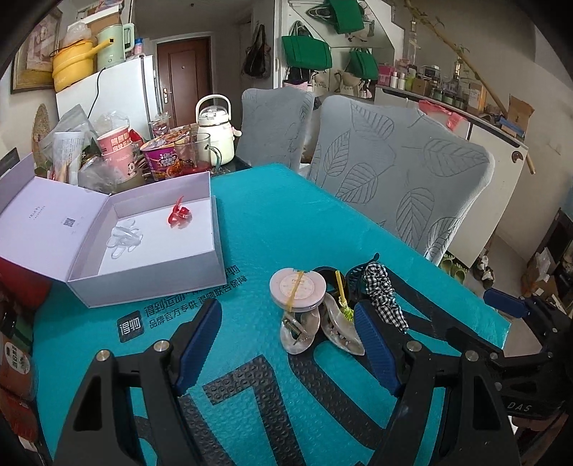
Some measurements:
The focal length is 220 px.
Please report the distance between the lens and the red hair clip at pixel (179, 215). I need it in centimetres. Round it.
34

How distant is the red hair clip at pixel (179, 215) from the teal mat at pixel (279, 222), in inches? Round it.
7

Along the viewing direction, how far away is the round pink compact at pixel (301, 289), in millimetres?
206

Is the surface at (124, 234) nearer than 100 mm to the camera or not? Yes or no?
No

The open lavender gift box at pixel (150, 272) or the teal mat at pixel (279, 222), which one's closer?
open lavender gift box

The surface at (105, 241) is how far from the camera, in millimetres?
298

